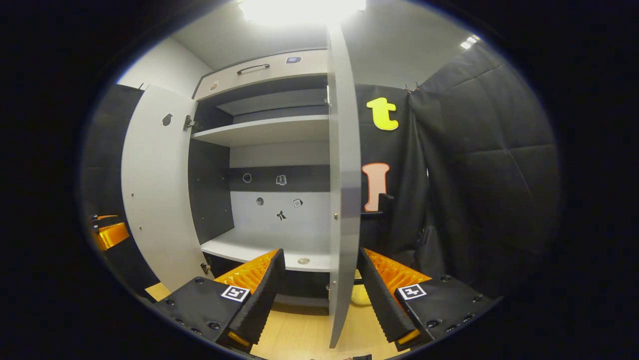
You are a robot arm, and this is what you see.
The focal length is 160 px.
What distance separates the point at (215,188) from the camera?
~55.7 cm.
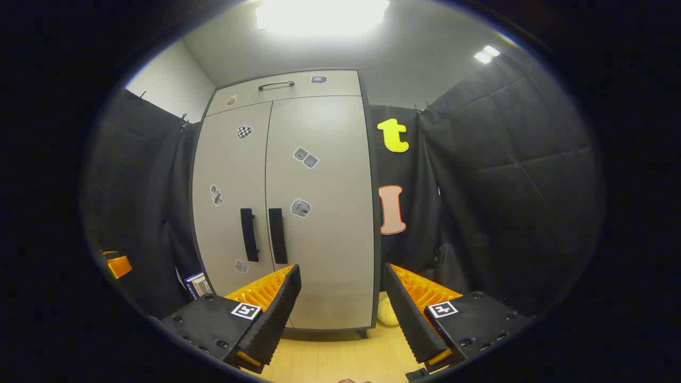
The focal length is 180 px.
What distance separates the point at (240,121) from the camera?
~36.5 cm.
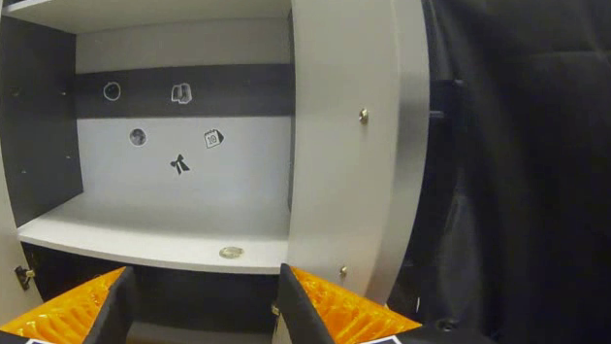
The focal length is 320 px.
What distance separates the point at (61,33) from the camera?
~43.4 cm.
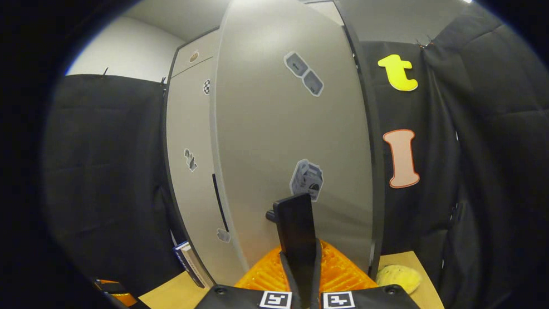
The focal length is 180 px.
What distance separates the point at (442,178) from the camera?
~56.1 cm.
